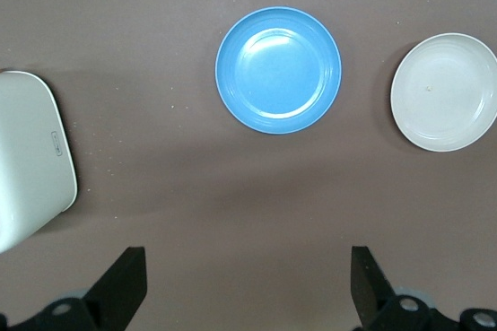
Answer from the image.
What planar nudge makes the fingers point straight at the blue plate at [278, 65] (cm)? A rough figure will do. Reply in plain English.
2 cm to the right and 12 cm up, roughly.
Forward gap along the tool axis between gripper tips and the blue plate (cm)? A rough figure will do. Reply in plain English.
41 cm forward.
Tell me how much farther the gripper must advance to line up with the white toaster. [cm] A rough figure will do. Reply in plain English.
About 28 cm, forward only.
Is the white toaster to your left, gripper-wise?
Yep
